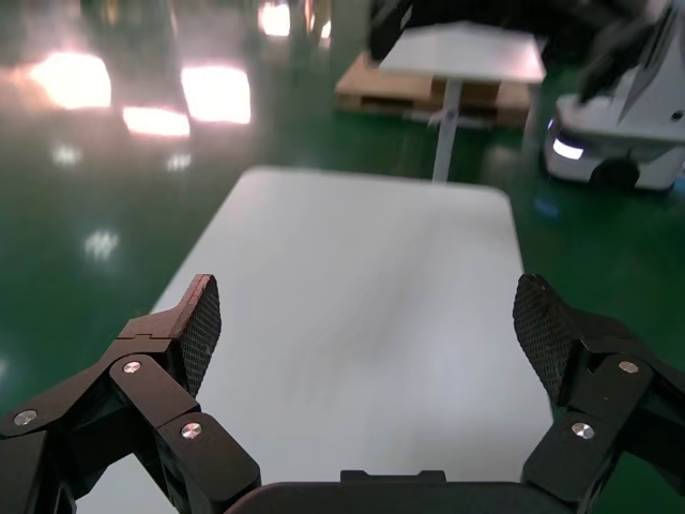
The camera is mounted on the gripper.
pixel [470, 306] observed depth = 0.738 metres
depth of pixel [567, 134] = 1.737 metres
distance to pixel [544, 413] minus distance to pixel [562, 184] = -1.257 metres
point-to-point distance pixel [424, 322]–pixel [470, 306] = 0.087 metres
